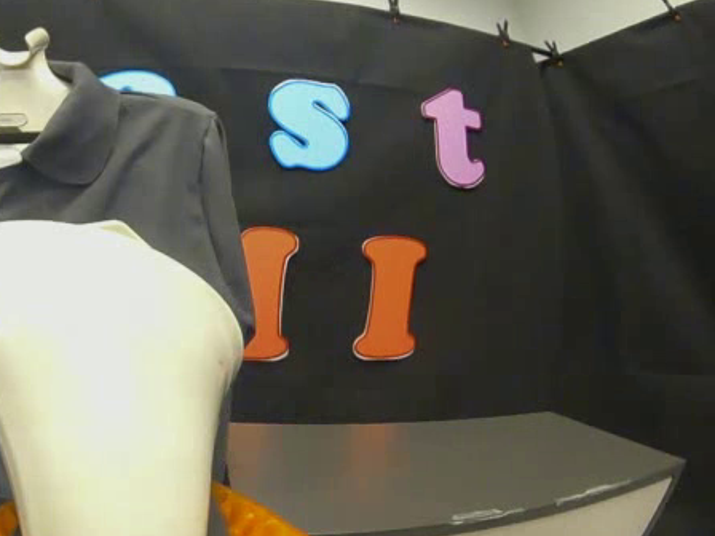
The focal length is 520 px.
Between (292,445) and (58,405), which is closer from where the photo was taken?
(58,405)

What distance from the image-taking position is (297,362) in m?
1.293

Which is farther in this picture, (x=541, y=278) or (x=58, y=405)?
(x=541, y=278)

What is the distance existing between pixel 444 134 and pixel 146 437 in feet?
4.851

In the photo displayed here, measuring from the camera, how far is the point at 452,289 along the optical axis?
145.5 cm

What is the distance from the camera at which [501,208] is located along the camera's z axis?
152.3 centimetres

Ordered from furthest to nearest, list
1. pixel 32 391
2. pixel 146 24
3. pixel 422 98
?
pixel 422 98, pixel 146 24, pixel 32 391

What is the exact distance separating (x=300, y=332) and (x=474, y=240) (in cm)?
58.5

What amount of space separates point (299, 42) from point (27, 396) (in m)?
1.438

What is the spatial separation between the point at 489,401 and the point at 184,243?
1272 millimetres

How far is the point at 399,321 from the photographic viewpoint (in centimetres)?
139.7

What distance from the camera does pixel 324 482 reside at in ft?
1.745

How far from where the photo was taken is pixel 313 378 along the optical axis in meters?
1.309

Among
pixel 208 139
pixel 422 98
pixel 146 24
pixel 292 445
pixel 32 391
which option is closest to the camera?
pixel 32 391

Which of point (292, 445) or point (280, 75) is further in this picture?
point (280, 75)

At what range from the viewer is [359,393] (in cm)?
135.6

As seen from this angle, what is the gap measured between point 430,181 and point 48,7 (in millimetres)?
1178

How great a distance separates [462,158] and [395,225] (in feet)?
1.068

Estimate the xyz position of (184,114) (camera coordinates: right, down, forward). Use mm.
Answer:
(-166, -183, 494)

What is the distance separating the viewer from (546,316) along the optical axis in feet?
5.137

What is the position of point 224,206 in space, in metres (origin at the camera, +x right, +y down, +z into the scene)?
(-0.126, -0.068, 0.488)

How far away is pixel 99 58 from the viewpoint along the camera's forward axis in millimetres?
1125

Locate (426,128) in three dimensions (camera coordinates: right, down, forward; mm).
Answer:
(225, -437, 1448)
